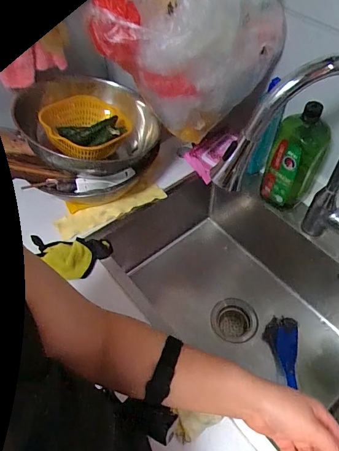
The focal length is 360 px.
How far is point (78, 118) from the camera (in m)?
0.755
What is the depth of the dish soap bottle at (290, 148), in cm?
73.7
